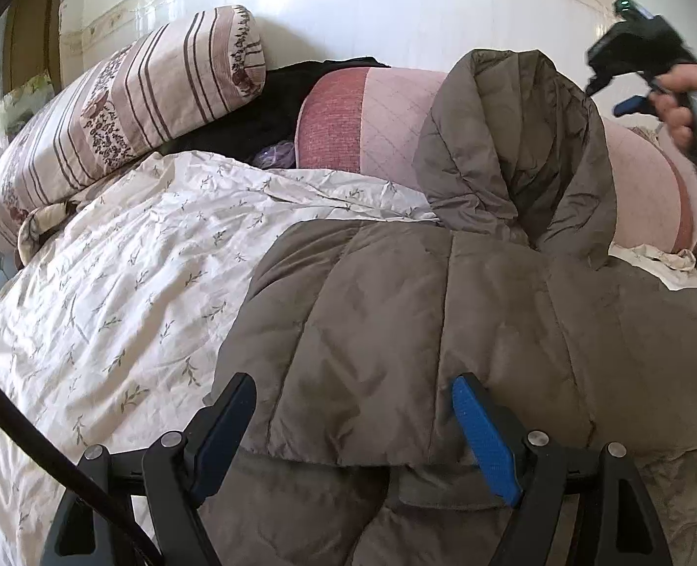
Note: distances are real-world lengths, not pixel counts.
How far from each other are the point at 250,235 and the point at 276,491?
11.05 inches

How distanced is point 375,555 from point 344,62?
66.0 centimetres

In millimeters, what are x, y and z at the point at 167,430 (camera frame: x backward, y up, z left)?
(-159, -97, 122)

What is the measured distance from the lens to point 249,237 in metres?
0.332

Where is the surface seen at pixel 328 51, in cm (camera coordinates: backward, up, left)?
(-51.9, 50.9, 4.6)

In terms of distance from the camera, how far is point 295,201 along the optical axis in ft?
1.275

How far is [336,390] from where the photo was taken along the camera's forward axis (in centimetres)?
13.0

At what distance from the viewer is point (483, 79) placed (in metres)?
0.252

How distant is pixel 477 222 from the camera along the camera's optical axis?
0.910 feet

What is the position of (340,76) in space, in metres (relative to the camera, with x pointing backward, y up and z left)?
(-0.406, 0.333, 0.014)

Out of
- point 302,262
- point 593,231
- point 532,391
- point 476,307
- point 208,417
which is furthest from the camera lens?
point 593,231

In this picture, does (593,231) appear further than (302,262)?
Yes

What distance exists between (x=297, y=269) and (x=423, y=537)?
17.1cm

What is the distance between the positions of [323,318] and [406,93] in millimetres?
359

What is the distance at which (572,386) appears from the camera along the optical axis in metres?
0.107

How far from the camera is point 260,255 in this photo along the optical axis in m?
0.310

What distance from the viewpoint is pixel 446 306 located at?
14.8 cm

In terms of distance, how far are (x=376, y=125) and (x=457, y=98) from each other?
134mm

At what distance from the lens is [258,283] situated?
0.197 meters

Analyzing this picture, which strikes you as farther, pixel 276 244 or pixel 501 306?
pixel 276 244

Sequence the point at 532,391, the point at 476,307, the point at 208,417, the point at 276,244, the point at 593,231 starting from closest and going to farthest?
the point at 208,417 < the point at 532,391 < the point at 476,307 < the point at 276,244 < the point at 593,231

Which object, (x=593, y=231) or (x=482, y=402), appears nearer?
(x=482, y=402)

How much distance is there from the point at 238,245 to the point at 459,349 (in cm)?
27.0
